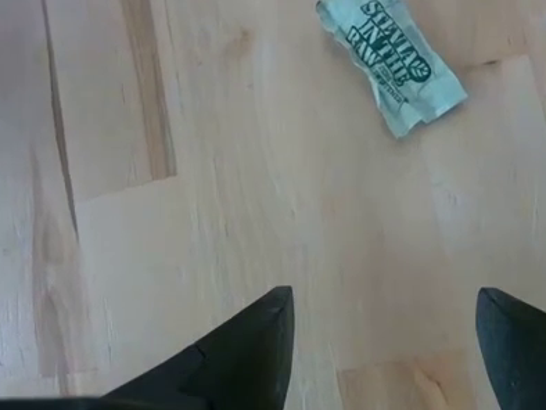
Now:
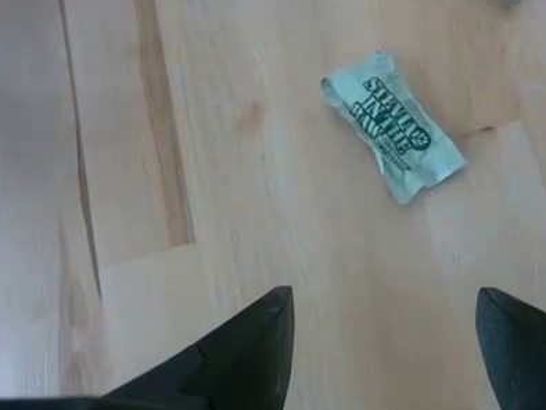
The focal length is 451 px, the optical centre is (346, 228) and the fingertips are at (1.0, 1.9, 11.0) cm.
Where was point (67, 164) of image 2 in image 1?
[38, 92]
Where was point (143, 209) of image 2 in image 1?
[122, 140]
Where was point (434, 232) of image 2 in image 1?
[430, 169]
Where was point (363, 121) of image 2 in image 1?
[360, 48]
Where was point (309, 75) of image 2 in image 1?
out of view
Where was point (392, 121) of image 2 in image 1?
[391, 48]
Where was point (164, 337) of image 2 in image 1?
[145, 273]
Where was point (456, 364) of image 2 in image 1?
[447, 308]
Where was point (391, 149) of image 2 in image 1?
[388, 79]
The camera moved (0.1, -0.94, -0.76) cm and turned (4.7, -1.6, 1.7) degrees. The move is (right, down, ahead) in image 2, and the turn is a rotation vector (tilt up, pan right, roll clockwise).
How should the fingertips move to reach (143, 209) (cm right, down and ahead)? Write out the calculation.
Same point in image 1: (122, 140)
Lens distortion: small
With the camera's turn undone = (122, 140) rotated by (-4.7, 1.6, -1.7) degrees = (138, 185)
Disparity in y = 185 − 209 = -24 px
Pixels from centre = 185 − 228 = -43 px
Depth = (focal length × move down − pixels from centre × move ahead) ÷ disparity = (451 × (-0.94) − (-43) × (-0.76)) ÷ (-24) = (-423.94 − 32.68) ÷ (-24) = -456.62 ÷ (-24) = 19.0 cm
Right of the camera = (x − centre x) × depth ÷ focal length = (143 − 346) × 19.0 ÷ 451 = -8.6 cm
Down from the camera = (y − centre y) × depth ÷ focal length = (209 − 228) × 19.0 ÷ 451 = -0.8 cm
From the fingertips = (right, down, depth) − fingertips = (-8.6, -0.8, 19.0) − (1.0, 1.9, 11.0) = (-9.6, -2.7, 8.0) cm
Between the fingers? no
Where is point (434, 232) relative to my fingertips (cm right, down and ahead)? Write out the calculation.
Same point in image 1: (430, 169)
Lens distortion: small
With the camera's turn undone = (430, 169) rotated by (-4.7, 1.6, -1.7) degrees = (441, 203)
Disparity in y = 203 − 232 = -29 px
Pixels from centre = 203 − 228 = -25 px
Depth = (focal length × move down − pixels from centre × move ahead) ÷ disparity = (451 × (-0.94) − (-25) × (-0.76)) ÷ (-29) = (-423.94 − 19) ÷ (-29) = -442.94 ÷ (-29) = 15.3 cm
Right of the camera = (x − centre x) × depth ÷ focal length = (434 − 346) × 15.3 ÷ 451 = 3.0 cm
Down from the camera = (y − centre y) × depth ÷ focal length = (232 − 228) × 15.3 ÷ 451 = 0.1 cm
From the fingertips = (right, down, depth) − fingertips = (3.0, 0.1, 15.3) − (1.0, 1.9, 11.0) = (2.0, -1.8, 4.3) cm
Between the fingers? no
